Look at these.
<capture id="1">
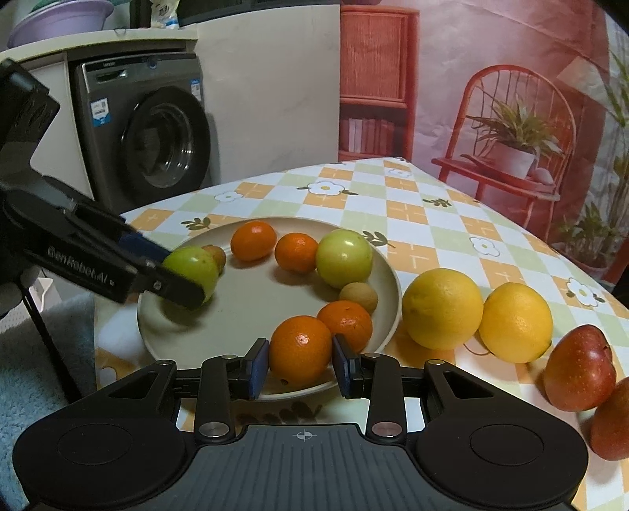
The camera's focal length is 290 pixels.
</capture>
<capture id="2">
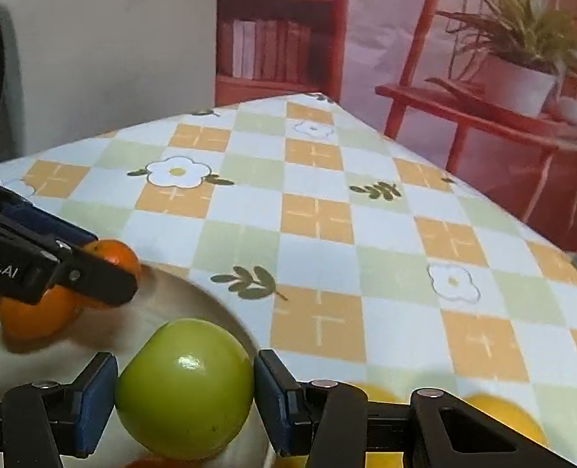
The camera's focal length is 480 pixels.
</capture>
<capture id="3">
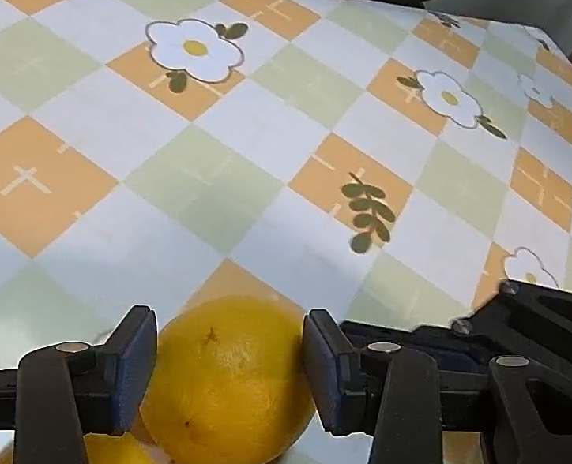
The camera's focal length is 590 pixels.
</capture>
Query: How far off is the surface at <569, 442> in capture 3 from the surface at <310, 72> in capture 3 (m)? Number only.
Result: 0.300
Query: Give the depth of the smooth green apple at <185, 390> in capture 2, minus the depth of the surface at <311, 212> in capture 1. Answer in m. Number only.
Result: -0.235
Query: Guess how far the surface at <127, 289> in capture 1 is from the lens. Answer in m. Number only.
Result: 0.130
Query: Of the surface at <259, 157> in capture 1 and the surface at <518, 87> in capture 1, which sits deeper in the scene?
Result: surface at <259, 157> in capture 1
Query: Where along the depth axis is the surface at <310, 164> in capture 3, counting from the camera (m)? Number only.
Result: 0.295
